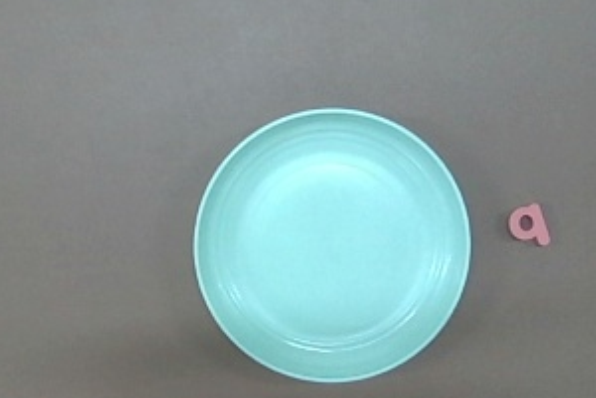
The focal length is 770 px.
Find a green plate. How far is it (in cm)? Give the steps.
Pixel: (332, 247)
Edge pixels: (234, 344), (431, 147)
Span in the image = sqrt((431 - 234)^2 + (344 - 147)^2) = 279 px
Actual span ≈ 19.8 cm
Depth = focal length * actual span / span in the image = 770 * 19.8 / 279 = 54.6 cm
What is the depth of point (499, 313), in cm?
57.2
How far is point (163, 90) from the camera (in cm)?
56.8
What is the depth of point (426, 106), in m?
0.558
